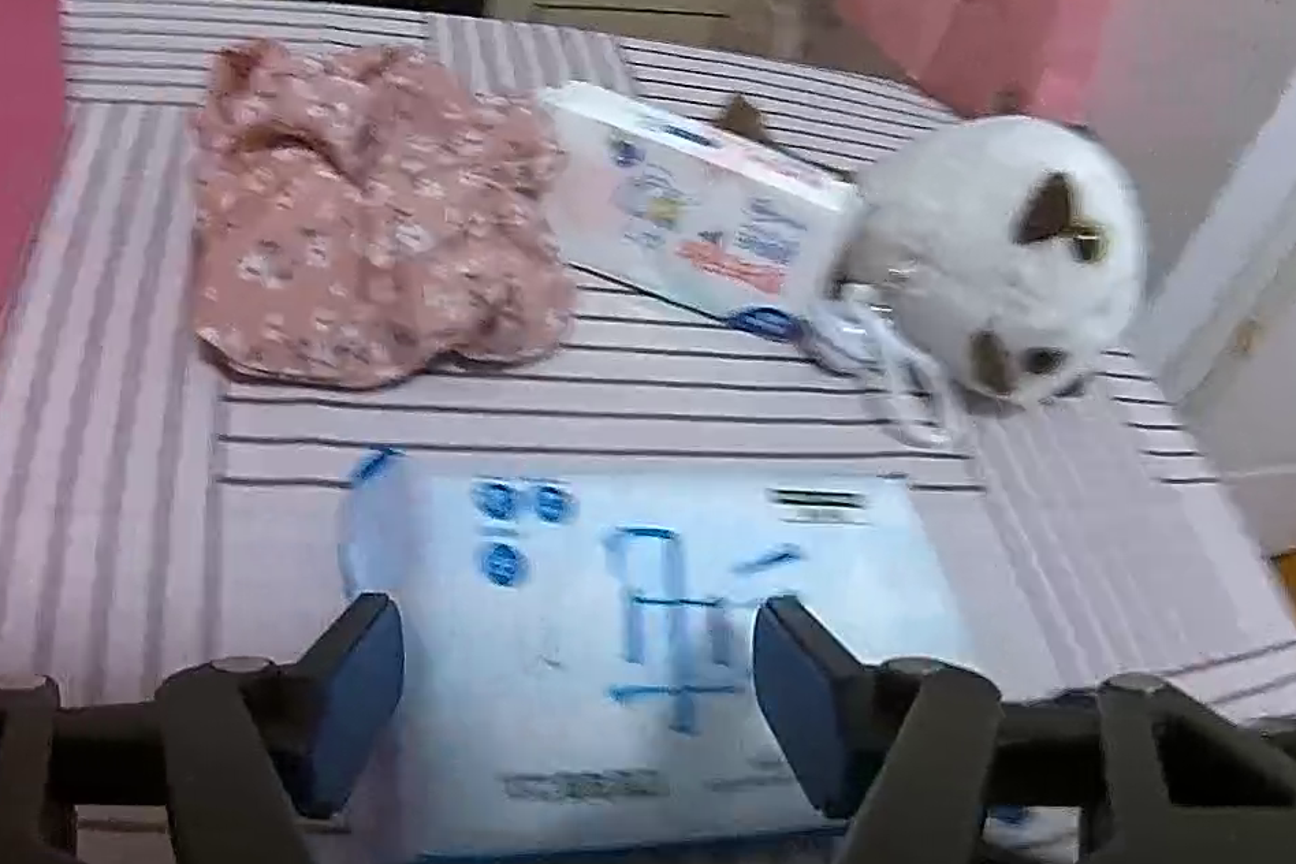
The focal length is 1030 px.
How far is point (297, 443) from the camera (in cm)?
20.4
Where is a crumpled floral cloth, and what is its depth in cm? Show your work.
Position in the image: (367, 218)
Endpoints: (194, 211), (549, 222)
Span in pixels = √((549 − 194)² + (222 − 211)²) = 355 px
Real span ≈ 7.9 cm
Distance = focal length × real span / span in pixels = 1030 × 7.9 / 355 = 22.9 cm
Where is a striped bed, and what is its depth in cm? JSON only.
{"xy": [123, 495], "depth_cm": 18.4}
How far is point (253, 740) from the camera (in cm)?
8.6
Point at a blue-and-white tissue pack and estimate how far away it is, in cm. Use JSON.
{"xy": [639, 645], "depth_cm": 15.7}
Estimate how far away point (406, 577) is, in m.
0.152
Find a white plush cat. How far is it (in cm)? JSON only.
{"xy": [1010, 246], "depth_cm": 22.3}
